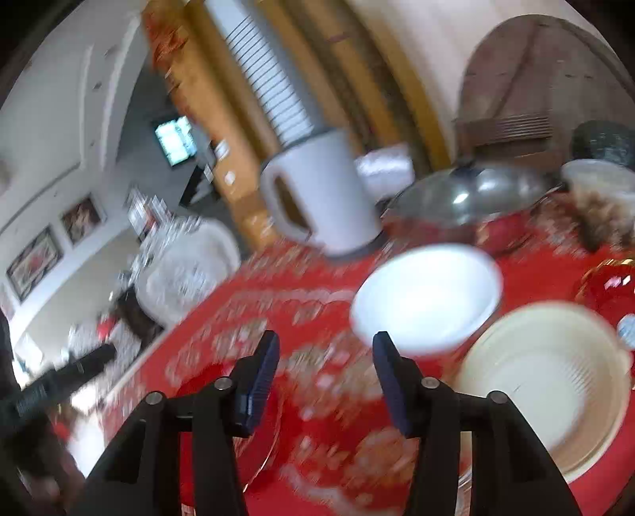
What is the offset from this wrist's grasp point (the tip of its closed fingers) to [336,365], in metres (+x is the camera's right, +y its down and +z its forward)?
(0.014, 0.071, 0.142)

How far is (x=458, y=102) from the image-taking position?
2.165ft

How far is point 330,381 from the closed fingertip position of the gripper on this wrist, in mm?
151

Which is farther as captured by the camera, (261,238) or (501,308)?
(261,238)

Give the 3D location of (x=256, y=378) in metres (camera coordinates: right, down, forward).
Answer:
(-0.024, 0.038, 0.080)

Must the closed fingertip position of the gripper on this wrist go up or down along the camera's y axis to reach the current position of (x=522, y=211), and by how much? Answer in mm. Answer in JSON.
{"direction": "up", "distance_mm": 109}

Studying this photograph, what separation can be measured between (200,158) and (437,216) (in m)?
1.343

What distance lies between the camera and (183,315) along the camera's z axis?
91.2 centimetres

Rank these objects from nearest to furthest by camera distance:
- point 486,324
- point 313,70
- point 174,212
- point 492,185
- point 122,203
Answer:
point 486,324, point 492,185, point 313,70, point 174,212, point 122,203

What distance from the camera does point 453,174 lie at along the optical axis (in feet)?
1.069

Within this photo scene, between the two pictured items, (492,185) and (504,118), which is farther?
(504,118)

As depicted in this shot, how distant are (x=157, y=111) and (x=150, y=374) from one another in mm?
5696

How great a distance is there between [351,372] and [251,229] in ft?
4.313

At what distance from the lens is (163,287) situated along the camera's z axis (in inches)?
34.21

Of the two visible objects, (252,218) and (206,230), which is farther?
(252,218)

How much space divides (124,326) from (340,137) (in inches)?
143.70

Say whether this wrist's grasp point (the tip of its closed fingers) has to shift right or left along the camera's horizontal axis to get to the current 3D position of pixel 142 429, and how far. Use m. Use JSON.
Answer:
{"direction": "left", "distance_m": 0.060}

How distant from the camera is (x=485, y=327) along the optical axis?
0.215 m

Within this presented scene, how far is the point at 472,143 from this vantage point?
620 millimetres

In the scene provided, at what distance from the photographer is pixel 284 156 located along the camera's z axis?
1.283 feet

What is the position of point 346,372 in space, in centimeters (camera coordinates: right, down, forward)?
(2.5, 11.0, 25.7)

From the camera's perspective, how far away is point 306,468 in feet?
0.560

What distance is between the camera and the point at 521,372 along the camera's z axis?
14.6 centimetres

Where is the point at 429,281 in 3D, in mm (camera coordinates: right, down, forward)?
(128, 10, 278)

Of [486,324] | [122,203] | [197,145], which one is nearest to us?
[486,324]

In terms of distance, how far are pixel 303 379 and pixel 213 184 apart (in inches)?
167.74

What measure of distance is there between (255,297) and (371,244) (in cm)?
27.3
